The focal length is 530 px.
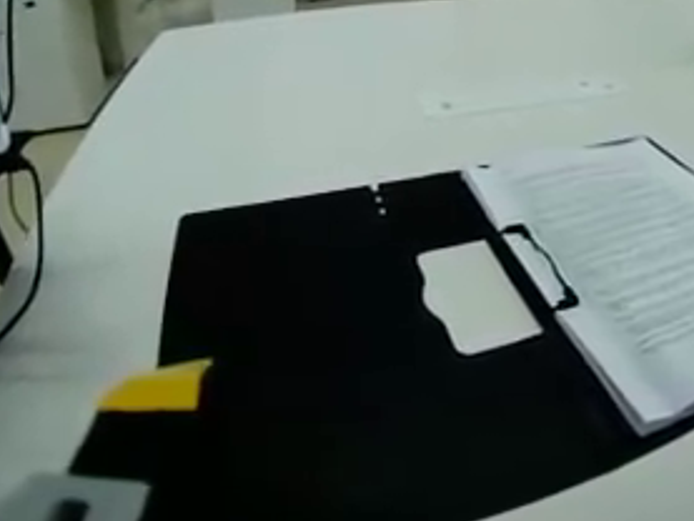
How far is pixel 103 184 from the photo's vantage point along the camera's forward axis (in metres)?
0.546

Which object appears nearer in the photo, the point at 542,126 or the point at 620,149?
the point at 620,149

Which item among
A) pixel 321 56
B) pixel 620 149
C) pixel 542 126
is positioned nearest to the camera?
pixel 620 149

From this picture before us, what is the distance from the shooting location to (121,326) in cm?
38.1

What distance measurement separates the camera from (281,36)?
915mm

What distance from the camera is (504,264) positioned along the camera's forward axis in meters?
0.383

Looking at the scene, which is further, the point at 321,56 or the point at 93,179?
the point at 321,56

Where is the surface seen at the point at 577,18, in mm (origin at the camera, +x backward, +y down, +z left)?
(-901, -481, -452)

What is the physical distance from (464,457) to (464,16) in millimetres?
913

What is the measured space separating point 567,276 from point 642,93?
41.0cm

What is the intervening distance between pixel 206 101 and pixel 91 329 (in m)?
0.415

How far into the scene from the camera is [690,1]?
40.11 inches

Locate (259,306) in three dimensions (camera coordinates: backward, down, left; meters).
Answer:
(-0.384, 0.035, 0.065)

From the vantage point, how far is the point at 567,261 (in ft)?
1.183

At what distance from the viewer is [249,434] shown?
30.3cm

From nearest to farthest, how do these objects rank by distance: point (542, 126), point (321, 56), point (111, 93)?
point (542, 126) → point (321, 56) → point (111, 93)

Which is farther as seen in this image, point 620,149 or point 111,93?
point 111,93

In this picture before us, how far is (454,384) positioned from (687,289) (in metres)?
0.175

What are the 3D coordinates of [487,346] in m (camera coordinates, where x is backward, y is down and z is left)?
(-0.325, 0.056, -0.085)

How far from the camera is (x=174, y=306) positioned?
39.2 cm

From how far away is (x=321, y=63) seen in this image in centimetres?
77.4

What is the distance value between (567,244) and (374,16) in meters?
0.786

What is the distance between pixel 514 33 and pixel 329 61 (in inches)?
13.31
